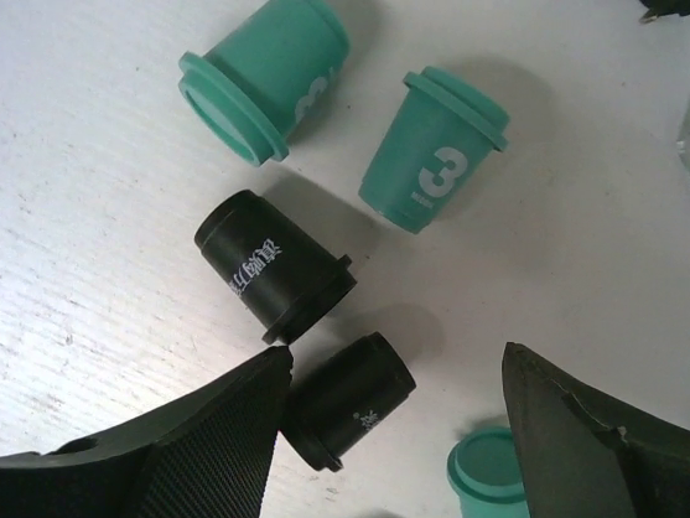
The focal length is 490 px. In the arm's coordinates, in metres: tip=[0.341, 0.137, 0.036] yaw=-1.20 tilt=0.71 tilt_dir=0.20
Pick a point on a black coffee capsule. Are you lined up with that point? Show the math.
Black coffee capsule: pixel (289, 281)
Spot straight below the gripper: (375, 352)
Error right in the image: about -0.025 m
Error up in the image: about 0.025 m
Image right, in the arm's axes = (cos(yaw), sin(yaw)) = (cos(-1.20), sin(-1.20)) = (0.362, -0.932)
Image up, in the arm's axes = (-sin(yaw), cos(yaw)) = (0.932, 0.362)
Move = error right * image right + error up * image up = -0.025 * (0.362, -0.932) + 0.025 * (0.932, 0.362) = (0.014, 0.032) m
Goal = tip + move = (0.341, 0.137) + (0.014, 0.032) = (0.355, 0.169) m
Distance to move = sqrt(0.014^2 + 0.032^2) = 0.035 m
Lined up (within 0.02 m)? 0.035 >= 0.02, so no
